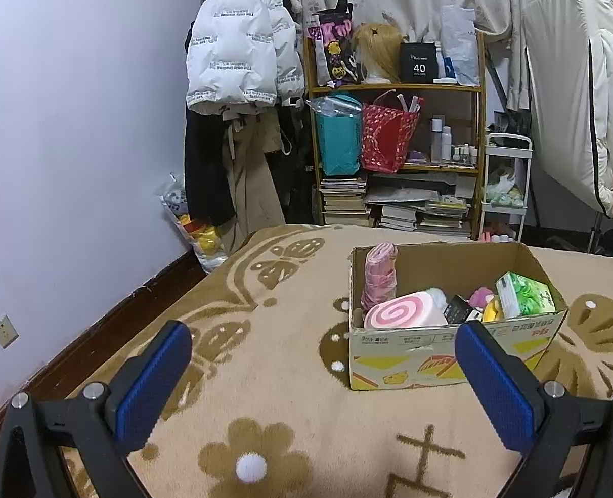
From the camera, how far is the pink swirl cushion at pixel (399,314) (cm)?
The distance between the lens and the pink swirl cushion at pixel (399,314) is 30.1 cm.
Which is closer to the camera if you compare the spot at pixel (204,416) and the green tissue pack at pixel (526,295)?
Comparing the spot at pixel (204,416) with the green tissue pack at pixel (526,295), the nearer to the camera is the green tissue pack at pixel (526,295).
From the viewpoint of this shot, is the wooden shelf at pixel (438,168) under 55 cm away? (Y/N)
N
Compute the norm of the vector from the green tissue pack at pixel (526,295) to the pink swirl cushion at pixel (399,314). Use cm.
The real-world distance between the green tissue pack at pixel (526,295) and the pink swirl cushion at pixel (399,314) is approximately 13.9 cm.
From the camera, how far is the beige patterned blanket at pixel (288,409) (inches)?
The range from the camera to the beige patterned blanket at pixel (288,409) is 12.8 in.
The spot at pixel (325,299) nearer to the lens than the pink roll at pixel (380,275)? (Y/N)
N
